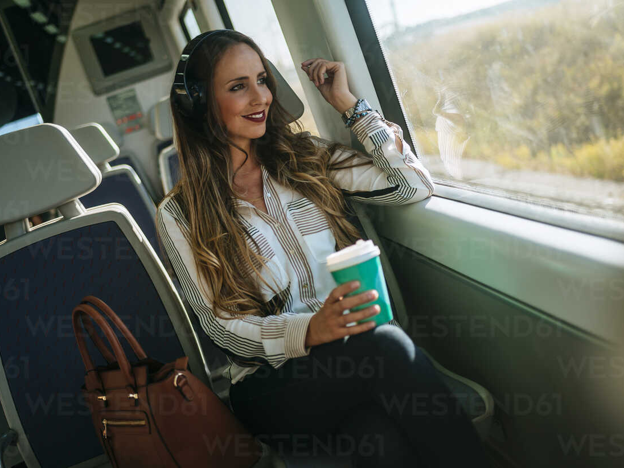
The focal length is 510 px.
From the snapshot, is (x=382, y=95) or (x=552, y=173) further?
(x=382, y=95)

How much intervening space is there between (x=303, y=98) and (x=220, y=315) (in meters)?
1.11

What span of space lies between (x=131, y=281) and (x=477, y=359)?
0.98 m

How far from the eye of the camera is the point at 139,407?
1045 millimetres

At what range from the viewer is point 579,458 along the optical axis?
107 centimetres

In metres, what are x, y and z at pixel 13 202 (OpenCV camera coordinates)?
(-0.76, -0.08, 1.31)

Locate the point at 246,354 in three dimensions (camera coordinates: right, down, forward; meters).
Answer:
(-0.15, 0.28, 1.18)

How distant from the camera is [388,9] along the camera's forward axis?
1.47m

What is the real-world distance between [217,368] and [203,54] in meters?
1.02

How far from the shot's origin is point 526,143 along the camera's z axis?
3.60 feet

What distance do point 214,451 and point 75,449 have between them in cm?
58

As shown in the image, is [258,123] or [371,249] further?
[258,123]

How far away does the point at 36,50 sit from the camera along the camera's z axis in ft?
15.9

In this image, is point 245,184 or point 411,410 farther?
point 245,184

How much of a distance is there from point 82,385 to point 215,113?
78 cm

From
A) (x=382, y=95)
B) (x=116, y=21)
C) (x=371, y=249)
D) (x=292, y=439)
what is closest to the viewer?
(x=371, y=249)

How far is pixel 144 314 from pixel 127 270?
0.44 feet

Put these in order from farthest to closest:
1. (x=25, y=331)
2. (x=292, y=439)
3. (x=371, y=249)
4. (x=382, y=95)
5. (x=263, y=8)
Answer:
1. (x=263, y=8)
2. (x=382, y=95)
3. (x=25, y=331)
4. (x=292, y=439)
5. (x=371, y=249)

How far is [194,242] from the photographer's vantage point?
1282 mm

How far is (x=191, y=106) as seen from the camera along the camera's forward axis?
139 cm

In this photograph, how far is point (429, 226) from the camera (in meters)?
1.32

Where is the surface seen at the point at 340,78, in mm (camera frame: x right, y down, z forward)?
(85, -461, 1500)

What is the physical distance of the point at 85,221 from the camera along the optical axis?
139 cm
